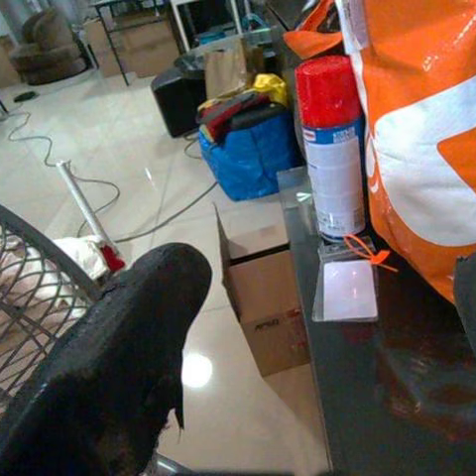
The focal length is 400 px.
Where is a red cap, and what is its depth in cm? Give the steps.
Location: (326, 83)
Edge pixels: (320, 58), (333, 126)
Size in pixels = √((333 - 320)² + (126 - 58)²) = 69 px
Physical size ≈ 6.3 cm
Depth = focal length · physical size / size in pixels = 400 · 6.3 / 69 = 36.5 cm
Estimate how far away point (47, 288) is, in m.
0.22
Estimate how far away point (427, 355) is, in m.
0.34
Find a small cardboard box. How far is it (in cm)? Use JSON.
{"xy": [260, 280], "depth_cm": 91.7}
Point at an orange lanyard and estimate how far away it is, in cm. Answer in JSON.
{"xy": [377, 258], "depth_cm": 42.1}
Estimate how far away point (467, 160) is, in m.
0.27
